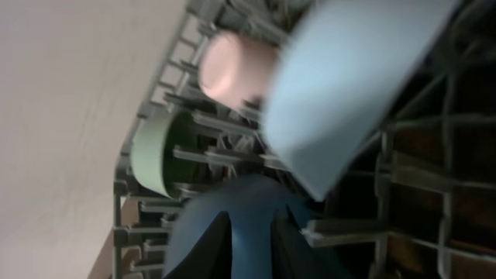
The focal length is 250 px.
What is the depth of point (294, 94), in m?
0.108
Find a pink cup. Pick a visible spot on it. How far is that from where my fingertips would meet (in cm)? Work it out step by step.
Where the fingertips would meet: pixel (245, 230), depth ≈ 9.5 cm
Pink cup: pixel (238, 62), depth ≈ 19.5 cm
Forward = object depth − fingertip depth = 19.5 − 9.5 = 10.0 cm
Right of the fingertips ≈ -0.6 cm
Down from the fingertips ≈ -9.4 cm
Total distance = √(forward² + right² + down²) = √(10.0² + (-0.6)² + (-9.4)²) = 13.7 cm
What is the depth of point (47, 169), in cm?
57.9
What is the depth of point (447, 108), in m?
0.159
